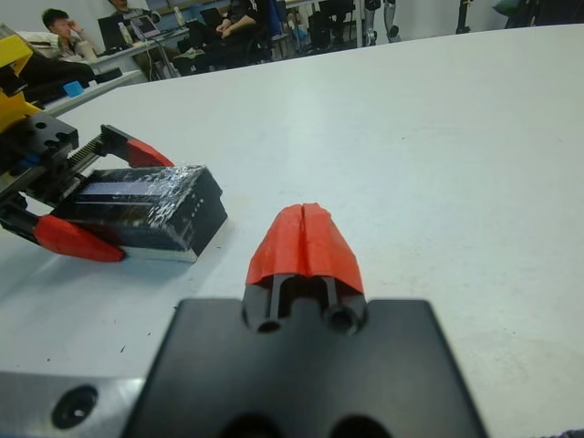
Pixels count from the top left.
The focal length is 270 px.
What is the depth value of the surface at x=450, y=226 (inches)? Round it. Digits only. 6
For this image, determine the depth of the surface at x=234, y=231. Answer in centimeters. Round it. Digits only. 19
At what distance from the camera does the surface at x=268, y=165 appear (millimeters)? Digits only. 247
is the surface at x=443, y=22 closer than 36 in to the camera no
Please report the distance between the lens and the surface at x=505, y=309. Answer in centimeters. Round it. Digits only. 11
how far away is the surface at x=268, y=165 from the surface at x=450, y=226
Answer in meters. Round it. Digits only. 0.16
